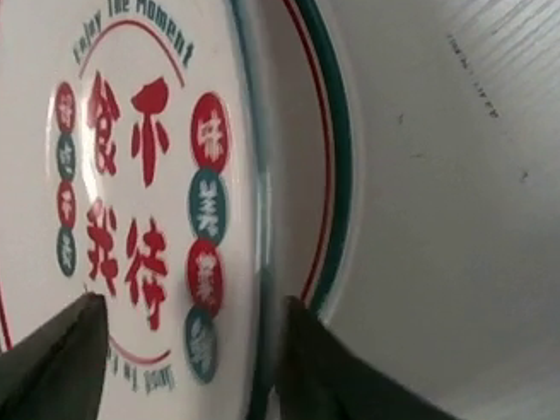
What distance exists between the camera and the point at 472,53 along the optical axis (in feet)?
0.603

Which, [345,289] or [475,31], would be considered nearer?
[475,31]

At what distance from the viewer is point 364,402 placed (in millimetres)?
89

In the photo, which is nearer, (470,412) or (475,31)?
(475,31)

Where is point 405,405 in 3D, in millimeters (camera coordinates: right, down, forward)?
(16, 26, 89)

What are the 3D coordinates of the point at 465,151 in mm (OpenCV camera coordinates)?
(50, -16, 189)

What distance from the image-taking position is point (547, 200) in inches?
7.20

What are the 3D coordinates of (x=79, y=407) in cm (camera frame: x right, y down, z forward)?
(-3.7, 3.6, 11.9)

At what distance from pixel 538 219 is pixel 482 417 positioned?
62 mm

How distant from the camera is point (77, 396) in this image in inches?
4.61

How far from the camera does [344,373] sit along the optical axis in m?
0.100

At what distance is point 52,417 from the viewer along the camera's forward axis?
0.099m

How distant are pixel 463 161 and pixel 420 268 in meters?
0.034

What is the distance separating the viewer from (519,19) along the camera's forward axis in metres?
0.177

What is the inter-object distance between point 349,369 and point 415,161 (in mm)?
106

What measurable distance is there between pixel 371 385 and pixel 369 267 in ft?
0.373

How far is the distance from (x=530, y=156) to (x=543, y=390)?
0.066 m

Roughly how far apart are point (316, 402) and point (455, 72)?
0.119 m

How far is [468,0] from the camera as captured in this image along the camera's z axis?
18.1 centimetres

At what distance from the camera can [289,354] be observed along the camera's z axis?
12.8cm
